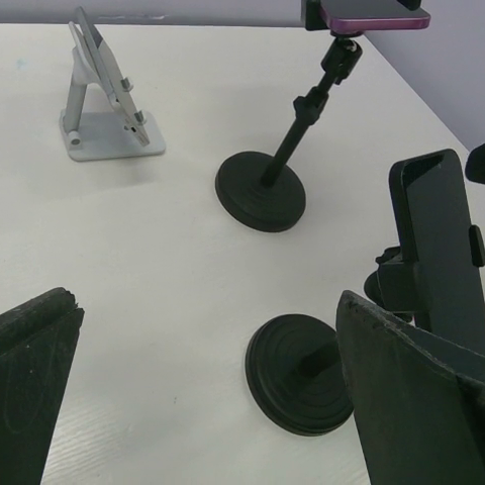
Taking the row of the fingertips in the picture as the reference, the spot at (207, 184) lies above it.
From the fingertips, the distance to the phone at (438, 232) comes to 15cm.
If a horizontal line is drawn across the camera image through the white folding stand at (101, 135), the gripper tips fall below it.
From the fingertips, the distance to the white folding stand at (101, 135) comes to 38cm.
